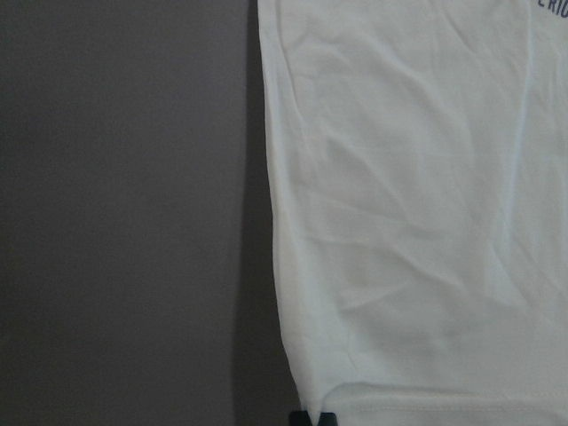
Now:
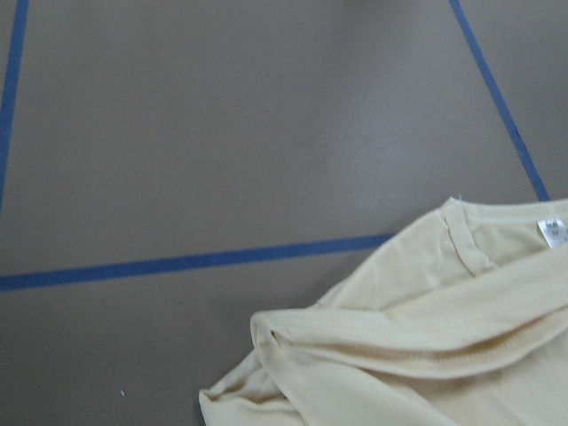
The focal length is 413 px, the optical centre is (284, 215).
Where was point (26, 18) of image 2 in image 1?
out of view
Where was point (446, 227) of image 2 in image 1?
out of view
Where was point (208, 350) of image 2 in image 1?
out of view
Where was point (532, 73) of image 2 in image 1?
out of view
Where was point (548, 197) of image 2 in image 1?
out of view
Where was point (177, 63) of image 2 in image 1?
out of view
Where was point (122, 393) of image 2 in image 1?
out of view
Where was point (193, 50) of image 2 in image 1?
out of view
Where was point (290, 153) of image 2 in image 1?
out of view
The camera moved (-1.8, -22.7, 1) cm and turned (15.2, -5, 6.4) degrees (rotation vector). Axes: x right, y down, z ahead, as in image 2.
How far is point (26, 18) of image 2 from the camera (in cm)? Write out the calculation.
Same point in image 1: out of view, so can't triangulate
Depth by eye ≈ 34.5 cm
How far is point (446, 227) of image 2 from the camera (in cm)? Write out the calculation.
Same point in image 1: out of view, so can't triangulate
Depth by eye ≈ 29.5 cm
